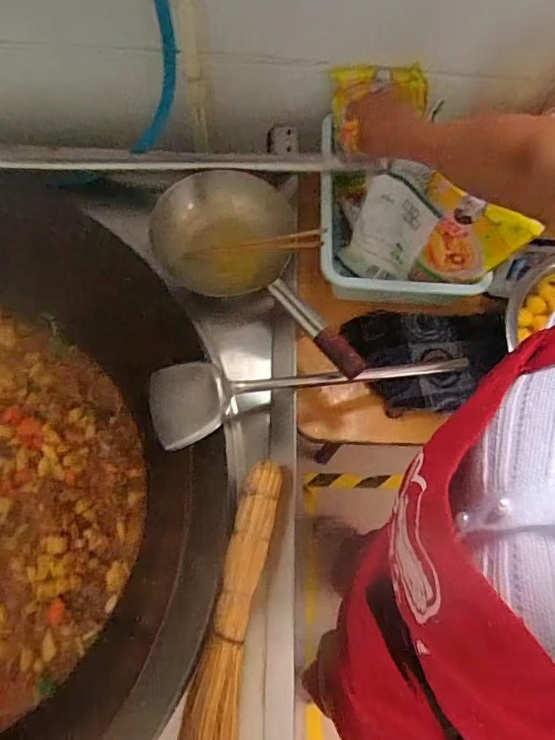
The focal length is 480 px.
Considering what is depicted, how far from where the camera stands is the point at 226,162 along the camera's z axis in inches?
32.72

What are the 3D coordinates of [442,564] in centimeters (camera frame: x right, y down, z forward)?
(9.4, 11.1, 26.8)

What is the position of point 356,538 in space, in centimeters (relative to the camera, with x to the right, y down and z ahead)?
(23.5, 50.1, 140.3)

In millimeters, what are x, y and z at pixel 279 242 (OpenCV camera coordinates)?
(4, -203, 773)

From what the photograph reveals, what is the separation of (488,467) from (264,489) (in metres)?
0.40

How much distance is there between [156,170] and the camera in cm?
84.7

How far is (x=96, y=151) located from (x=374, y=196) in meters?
0.48

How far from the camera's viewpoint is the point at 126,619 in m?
0.74

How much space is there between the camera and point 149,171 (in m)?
0.85

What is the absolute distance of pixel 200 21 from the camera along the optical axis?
0.80m

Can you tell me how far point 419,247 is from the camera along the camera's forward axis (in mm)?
782

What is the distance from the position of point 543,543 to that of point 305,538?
1255mm

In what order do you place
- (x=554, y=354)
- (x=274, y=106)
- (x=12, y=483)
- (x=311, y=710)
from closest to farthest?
(x=554, y=354) < (x=12, y=483) < (x=274, y=106) < (x=311, y=710)

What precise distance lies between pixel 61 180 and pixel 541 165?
2.507 feet

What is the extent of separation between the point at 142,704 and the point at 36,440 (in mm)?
497

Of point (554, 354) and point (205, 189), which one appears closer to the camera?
point (554, 354)

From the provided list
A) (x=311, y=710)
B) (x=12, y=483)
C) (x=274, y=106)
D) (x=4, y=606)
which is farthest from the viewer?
(x=311, y=710)

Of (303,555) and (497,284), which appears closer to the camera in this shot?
(497,284)

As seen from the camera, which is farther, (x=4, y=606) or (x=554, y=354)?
(x=4, y=606)

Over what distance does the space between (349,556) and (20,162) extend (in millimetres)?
1221

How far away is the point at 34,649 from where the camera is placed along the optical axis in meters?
0.74

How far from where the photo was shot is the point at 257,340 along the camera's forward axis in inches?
34.12

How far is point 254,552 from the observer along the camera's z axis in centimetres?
61.0
